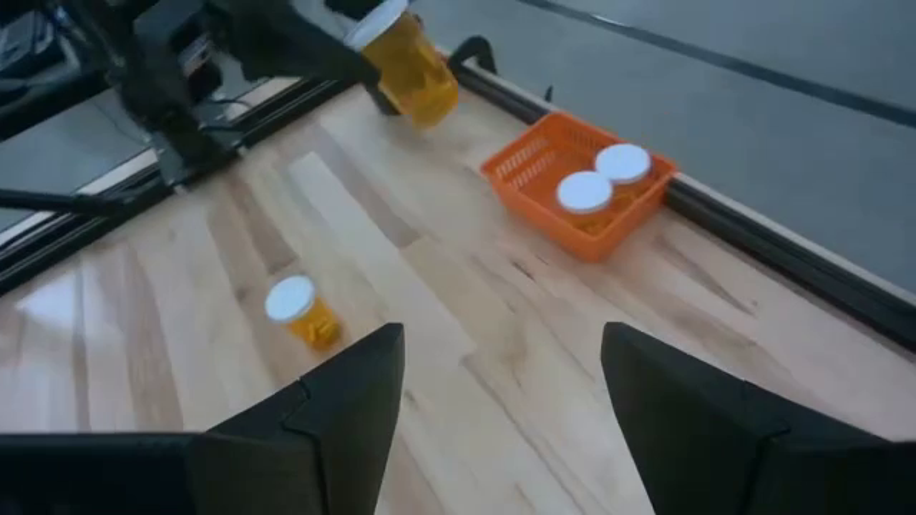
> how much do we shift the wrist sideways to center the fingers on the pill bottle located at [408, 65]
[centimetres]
Left by 4.1 cm
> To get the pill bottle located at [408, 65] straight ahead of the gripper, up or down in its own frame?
Up
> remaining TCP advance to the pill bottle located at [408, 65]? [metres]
Roughly 0.204 m
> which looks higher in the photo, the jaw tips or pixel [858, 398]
The jaw tips
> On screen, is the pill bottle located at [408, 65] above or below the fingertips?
Above
